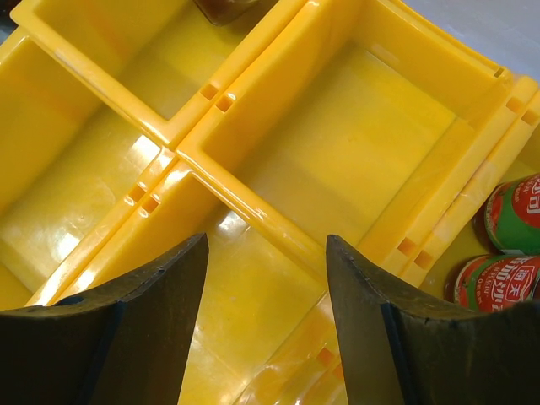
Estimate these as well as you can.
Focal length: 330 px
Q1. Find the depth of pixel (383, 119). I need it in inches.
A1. 9 inches from the camera.

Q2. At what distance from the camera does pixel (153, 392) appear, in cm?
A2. 9 centimeters or so.

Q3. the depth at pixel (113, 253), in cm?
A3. It's roughly 16 centimeters from the lens.

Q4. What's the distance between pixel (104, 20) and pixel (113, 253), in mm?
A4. Looks like 153 millimeters.

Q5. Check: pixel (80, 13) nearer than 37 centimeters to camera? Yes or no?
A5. yes

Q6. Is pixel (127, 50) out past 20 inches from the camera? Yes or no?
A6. no

